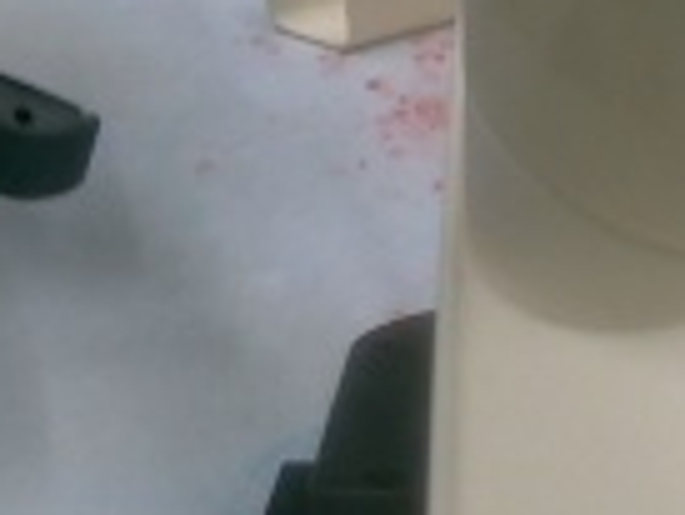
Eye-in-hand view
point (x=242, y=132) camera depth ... 28.4 centimeters
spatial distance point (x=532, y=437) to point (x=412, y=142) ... 19.5 centimeters
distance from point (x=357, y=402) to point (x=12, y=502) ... 12.3 centimeters
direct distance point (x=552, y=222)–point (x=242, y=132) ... 20.2 centimeters
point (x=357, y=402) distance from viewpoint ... 9.4 centimeters
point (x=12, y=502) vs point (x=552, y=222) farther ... Point (x=12, y=502)
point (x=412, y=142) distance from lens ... 27.2 centimeters
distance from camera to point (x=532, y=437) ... 8.1 centimeters
